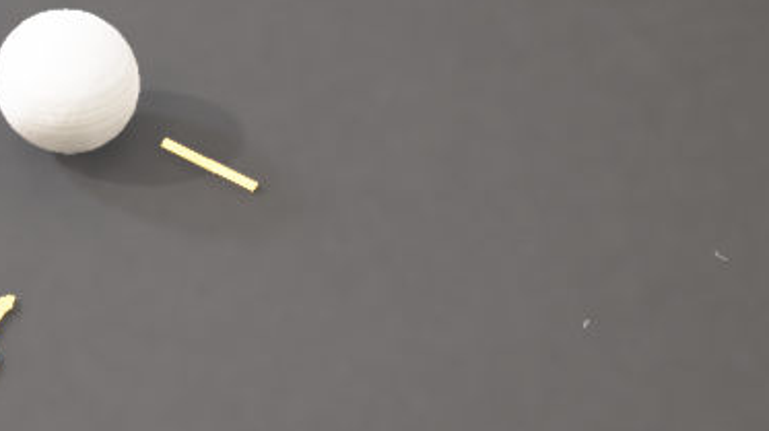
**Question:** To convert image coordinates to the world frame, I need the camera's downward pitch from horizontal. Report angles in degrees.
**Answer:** 47 degrees

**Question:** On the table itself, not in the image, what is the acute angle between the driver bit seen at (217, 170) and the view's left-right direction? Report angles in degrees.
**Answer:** 29 degrees

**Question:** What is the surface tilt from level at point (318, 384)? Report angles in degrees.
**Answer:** 0 degrees

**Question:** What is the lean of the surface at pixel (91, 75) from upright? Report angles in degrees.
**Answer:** 41 degrees

